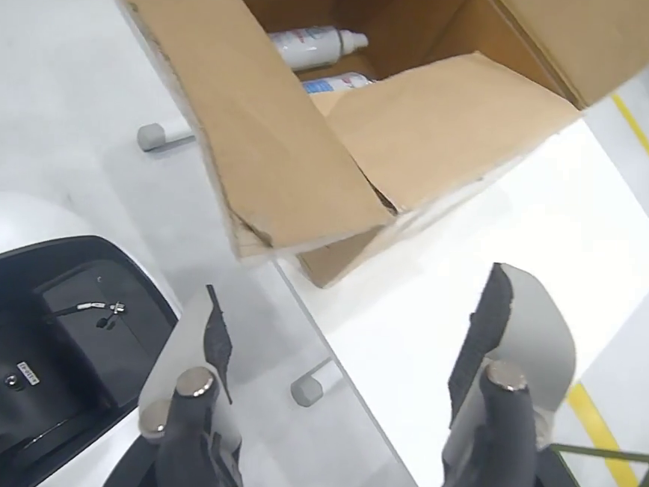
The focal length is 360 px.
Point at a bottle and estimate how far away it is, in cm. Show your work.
Position in the image: (303, 48)
Endpoints: (317, 27), (322, 66)
Size in the image = √((322 - 317)² + (66 - 27)²) = 39 px
True size ≈ 4.1 cm
Depth = focal length · true size / size in the image = 360 · 4.1 / 39 = 37.8 cm
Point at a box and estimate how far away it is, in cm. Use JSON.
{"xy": [496, 19], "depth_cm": 30.4}
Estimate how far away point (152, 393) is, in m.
0.089
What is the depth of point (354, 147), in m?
0.230
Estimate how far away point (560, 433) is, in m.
1.154
